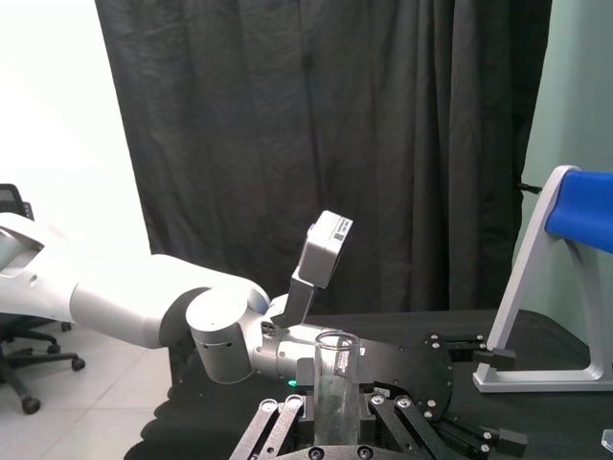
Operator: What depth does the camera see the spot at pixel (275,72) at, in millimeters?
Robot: Looks like 1125 mm.
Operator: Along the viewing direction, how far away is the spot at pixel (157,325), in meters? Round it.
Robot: Maybe 0.37 m.
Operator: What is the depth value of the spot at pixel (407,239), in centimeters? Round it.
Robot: About 106 cm.
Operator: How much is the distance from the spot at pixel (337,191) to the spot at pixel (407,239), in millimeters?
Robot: About 258 mm, straight-line.
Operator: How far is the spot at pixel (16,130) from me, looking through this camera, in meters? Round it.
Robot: Depth: 2.08 m.
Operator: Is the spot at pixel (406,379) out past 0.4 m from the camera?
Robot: no
